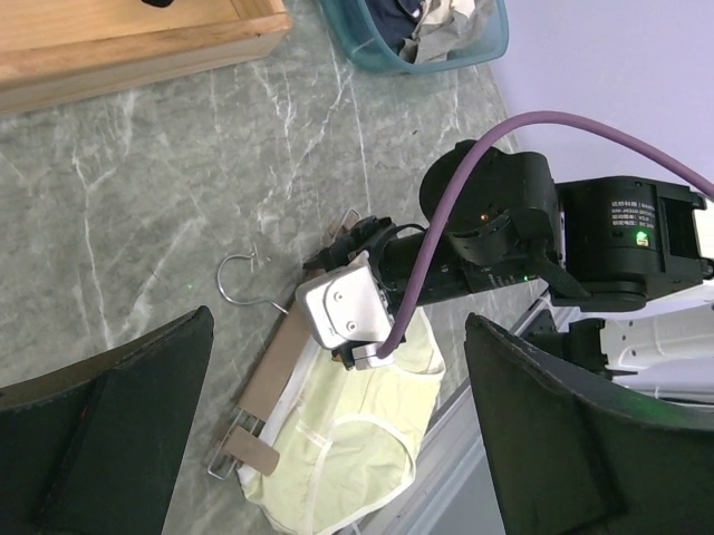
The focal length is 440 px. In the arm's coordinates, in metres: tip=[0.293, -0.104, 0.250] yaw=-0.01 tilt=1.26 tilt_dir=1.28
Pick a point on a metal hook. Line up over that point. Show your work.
Metal hook: at (259, 300)
Going straight down, the gripper lands at: (143, 357)
Gap right in the picture ≈ 0.091 m
Gap up in the picture ≈ 0.057 m
Picture right, in the arm's axes = (cos(yaw), sin(yaw)) = (cos(-0.01), sin(-0.01)) = (1.000, -0.010)
Picture up, in the arm's axes = (-sin(yaw), cos(yaw)) = (0.010, 1.000)
Move = gap right × picture right + gap up × picture up = 0.091 × (1.000, -0.010) + 0.057 × (0.010, 1.000) = (0.092, 0.056) m
New position = tip + move = (0.293, -0.104) + (0.092, 0.056) = (0.385, -0.048) m
Length of the move = √(0.092² + 0.056²) = 0.108 m
Lined up already (within 0.02 m)? 0.108 ≥ 0.02, so no
